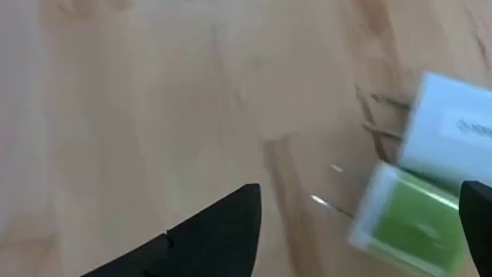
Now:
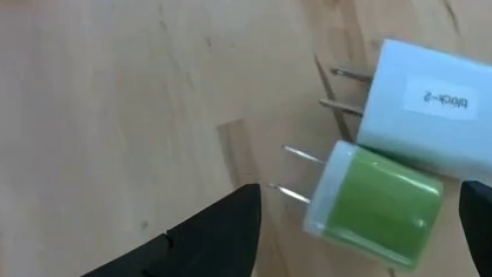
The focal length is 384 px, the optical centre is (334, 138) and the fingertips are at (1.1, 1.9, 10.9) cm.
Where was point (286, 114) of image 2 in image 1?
[326, 134]
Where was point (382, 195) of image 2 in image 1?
[421, 214]
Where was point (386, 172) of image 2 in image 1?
[425, 193]
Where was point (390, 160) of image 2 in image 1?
[428, 182]
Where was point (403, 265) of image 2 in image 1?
out of view
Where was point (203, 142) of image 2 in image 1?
[248, 155]
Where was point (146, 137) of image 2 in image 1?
[196, 147]
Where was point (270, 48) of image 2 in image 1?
[313, 73]
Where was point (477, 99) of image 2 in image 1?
out of view
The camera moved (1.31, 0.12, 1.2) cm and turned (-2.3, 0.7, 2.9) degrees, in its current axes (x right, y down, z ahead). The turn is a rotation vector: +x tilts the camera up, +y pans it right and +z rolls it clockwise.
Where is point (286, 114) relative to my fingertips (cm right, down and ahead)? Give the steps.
Same point in image 1: (326, 134)
Lens distortion: small
Corrected for the turn = (326, 134) rotated by (2.3, -0.7, -2.9) degrees = (321, 119)
Parallax in x = 321 - 286 = 35 px
Pixels from centre = 321 - 334 = -13 px
Depth = (focal length * move right - pixels from centre * move ahead) / parallax = (384 * 1.31 - (-13) * 1.2) / 35 = (503.04 - (-15.6)) / 35 = 518.64 / 35 = 14.8 cm
Right of the camera = (x - centre x) * depth / focal length = (286 - 334) * 14.8 / 384 = -1.9 cm
Down from the camera = (y - centre y) * depth / focal length = (114 - 138) * 14.8 / 384 = -0.9 cm
Offset = (right, down, depth) - fingertips = (-1.9, -0.9, 14.8) - (1.1, 1.9, 10.9) = (-3.0, -2.8, 3.9) cm
Between the fingers? no
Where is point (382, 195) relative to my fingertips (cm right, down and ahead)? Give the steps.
Same point in image 1: (421, 214)
Lens distortion: small
Corrected for the turn = (421, 214) rotated by (2.3, -0.7, -2.9) degrees = (419, 194)
Parallax in x = 419 - 382 = 37 px
Pixels from centre = 419 - 334 = 85 px
Depth = (focal length * move right - pixels from centre * move ahead) / parallax = (384 * 1.31 - 85 * 1.2) / 37 = (503.04 - 102) / 37 = 401.04 / 37 = 10.8 cm
Right of the camera = (x - centre x) * depth / focal length = (382 - 334) * 10.8 / 384 = 1.4 cm
Down from the camera = (y - centre y) * depth / focal length = (195 - 138) * 10.8 / 384 = 1.6 cm
Offset = (right, down, depth) - fingertips = (1.4, 1.6, 10.8) - (1.1, 1.9, 10.9) = (0.3, -0.3, -0.1) cm
Between the fingers? yes
